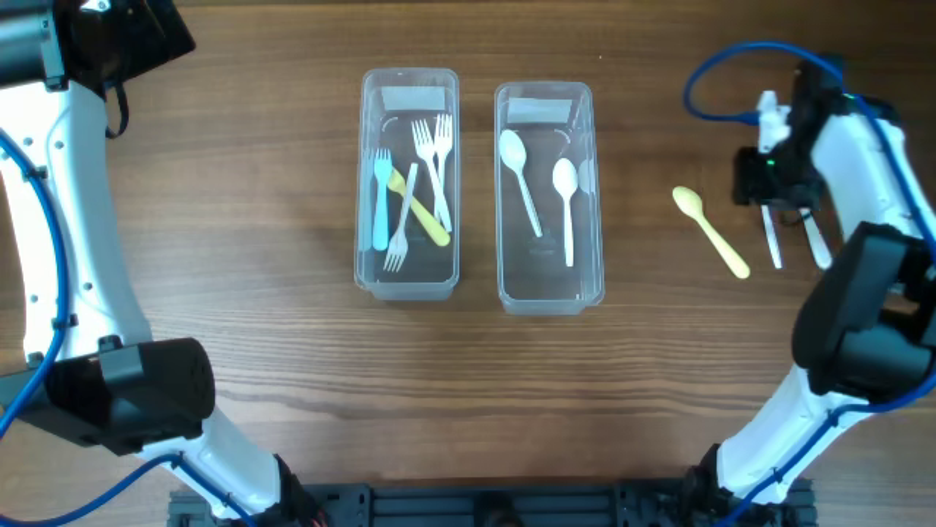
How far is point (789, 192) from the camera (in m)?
0.79
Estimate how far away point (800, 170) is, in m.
0.72
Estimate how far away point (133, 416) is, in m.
0.47
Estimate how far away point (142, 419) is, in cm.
47.7
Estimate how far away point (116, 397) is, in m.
0.47
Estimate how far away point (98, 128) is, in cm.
46.5
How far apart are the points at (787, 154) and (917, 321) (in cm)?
26.9
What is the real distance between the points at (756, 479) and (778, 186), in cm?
33.9
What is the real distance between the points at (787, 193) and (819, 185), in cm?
4.9
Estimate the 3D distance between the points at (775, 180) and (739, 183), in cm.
4.8
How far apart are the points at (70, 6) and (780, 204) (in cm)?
75.6
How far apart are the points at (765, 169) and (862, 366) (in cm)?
34.6
